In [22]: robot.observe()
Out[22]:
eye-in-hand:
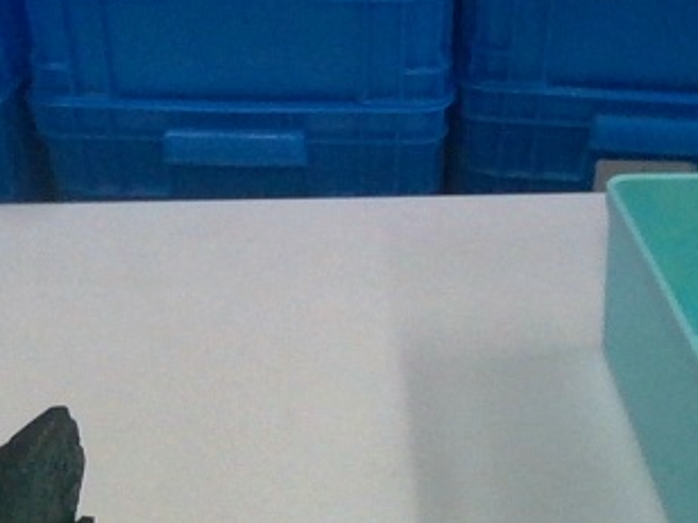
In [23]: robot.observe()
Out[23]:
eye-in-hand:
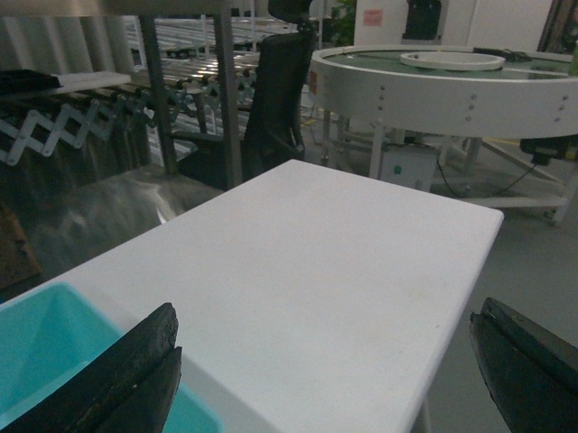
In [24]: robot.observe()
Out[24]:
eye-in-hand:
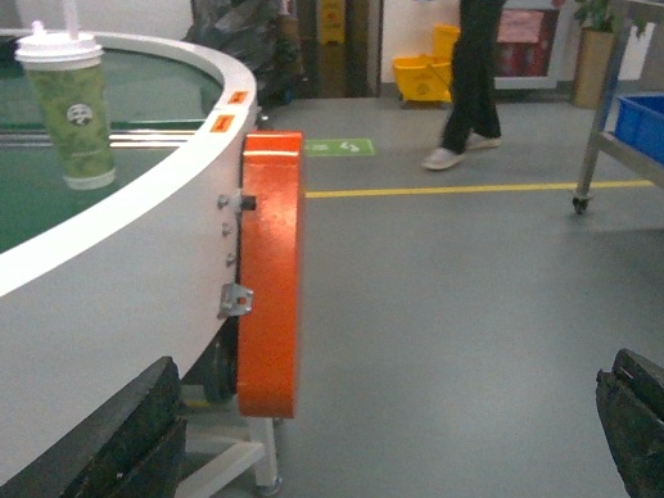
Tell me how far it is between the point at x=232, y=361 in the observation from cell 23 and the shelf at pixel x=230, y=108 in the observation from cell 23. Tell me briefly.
approx 0.916 m

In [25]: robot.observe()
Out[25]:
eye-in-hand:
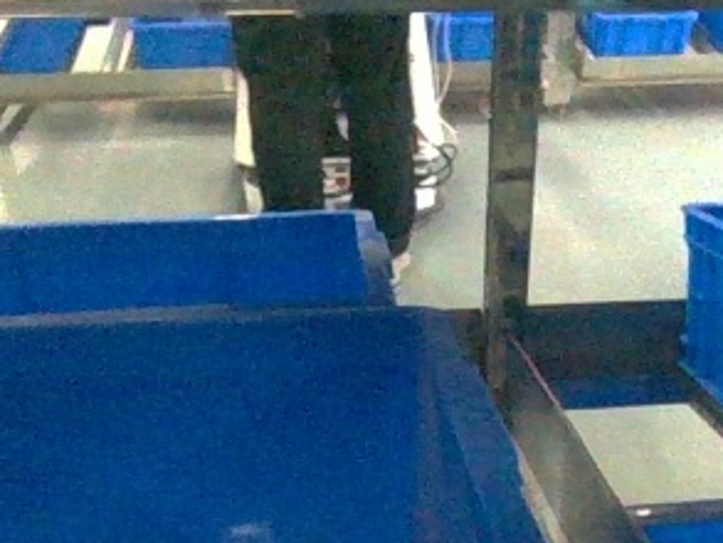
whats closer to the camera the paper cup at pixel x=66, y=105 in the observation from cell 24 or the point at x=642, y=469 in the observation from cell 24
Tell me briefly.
The point at x=642, y=469 in the observation from cell 24, it seems.

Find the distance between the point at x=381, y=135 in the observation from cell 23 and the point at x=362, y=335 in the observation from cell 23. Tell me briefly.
approx 1.477 m

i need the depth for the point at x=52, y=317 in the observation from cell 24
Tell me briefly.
0.447 m or so.

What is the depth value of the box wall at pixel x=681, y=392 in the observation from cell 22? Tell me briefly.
0.359 m from the camera.

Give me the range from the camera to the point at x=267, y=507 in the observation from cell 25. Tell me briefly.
0.612 m, roughly.

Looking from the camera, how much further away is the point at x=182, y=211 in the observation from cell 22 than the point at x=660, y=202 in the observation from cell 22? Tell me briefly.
The point at x=182, y=211 in the observation from cell 22 sits 0.172 m further back.

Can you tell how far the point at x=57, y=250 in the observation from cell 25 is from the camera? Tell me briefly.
The point at x=57, y=250 in the observation from cell 25 sits about 0.921 m away.

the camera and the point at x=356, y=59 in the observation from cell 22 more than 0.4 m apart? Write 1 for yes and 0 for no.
1

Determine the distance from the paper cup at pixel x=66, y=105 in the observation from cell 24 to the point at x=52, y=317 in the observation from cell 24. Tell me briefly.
Just about 0.281 m.

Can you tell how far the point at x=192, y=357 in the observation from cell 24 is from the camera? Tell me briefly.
About 0.674 m.

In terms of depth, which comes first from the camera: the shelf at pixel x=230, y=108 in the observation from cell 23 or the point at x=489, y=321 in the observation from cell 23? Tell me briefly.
The point at x=489, y=321 in the observation from cell 23 is nearer.

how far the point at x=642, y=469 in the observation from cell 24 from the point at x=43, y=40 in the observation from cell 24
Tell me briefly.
That's roughly 0.683 m.

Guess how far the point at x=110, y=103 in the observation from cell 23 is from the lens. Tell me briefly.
1.485 m.

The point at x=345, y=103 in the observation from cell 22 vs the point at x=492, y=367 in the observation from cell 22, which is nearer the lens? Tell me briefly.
The point at x=492, y=367 in the observation from cell 22 sits closer.

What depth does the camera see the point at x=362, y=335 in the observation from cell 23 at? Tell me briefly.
About 0.428 m from the camera.

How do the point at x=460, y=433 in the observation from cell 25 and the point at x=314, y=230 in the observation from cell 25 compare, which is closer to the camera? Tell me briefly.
The point at x=460, y=433 in the observation from cell 25.

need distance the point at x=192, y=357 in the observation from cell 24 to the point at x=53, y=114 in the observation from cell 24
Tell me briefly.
Best guess: 0.334 m.

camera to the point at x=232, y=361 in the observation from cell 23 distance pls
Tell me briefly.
It's 0.391 m away.

